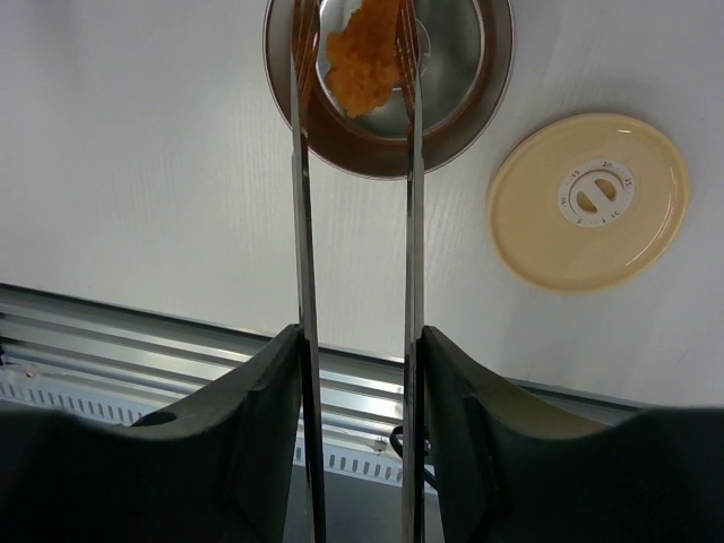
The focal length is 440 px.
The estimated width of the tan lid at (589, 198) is 11.3 cm.
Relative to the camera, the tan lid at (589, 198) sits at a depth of 26.6 cm.
